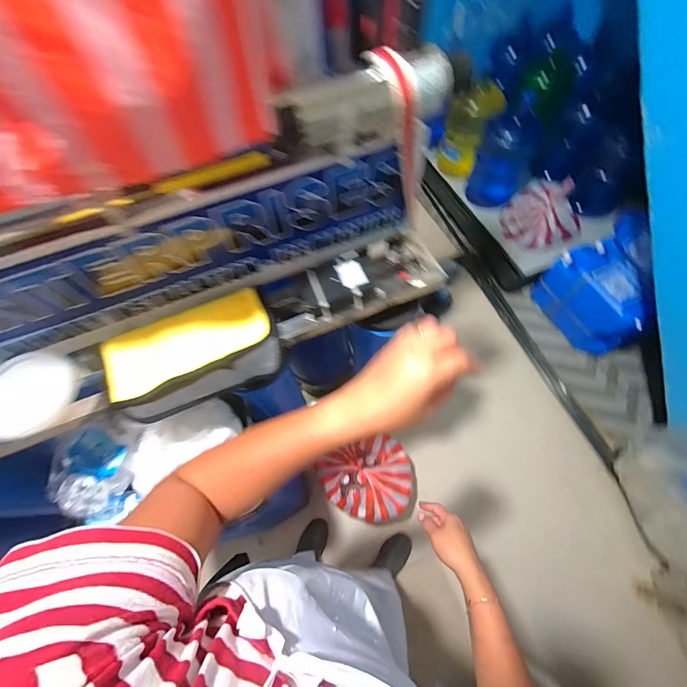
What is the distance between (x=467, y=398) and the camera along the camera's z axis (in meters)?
1.535

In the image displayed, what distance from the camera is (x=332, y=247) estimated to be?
1.709 ft

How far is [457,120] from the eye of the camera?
1.578 meters

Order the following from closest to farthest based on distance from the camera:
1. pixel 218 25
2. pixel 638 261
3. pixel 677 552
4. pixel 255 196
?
pixel 218 25
pixel 255 196
pixel 677 552
pixel 638 261

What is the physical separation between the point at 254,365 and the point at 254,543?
39.87 inches

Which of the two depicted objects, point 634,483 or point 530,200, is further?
point 530,200

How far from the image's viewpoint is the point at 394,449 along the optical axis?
1.208 meters

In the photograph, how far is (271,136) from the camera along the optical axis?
0.317m

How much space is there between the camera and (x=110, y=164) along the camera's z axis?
0.259 metres

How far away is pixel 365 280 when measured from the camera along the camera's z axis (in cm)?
46.6

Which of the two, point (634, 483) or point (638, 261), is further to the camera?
point (638, 261)

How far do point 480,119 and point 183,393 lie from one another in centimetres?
174.9

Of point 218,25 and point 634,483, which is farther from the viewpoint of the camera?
point 634,483

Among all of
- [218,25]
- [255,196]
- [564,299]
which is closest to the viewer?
[218,25]

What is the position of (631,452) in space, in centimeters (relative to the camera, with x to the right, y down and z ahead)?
(99.3, 37.5, 112.9)

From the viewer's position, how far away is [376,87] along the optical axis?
0.327 meters

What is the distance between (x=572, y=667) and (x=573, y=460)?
0.672 metres

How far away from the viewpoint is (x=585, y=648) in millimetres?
1106

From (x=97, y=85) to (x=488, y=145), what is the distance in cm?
177.4

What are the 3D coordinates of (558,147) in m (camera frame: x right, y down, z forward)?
(1.083, -0.987, 1.648)

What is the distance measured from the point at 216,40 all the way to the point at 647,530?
5.383 feet

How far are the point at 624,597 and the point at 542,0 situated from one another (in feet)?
8.298

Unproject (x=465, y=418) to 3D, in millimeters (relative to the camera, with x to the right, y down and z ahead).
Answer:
(567, 346, 1517)
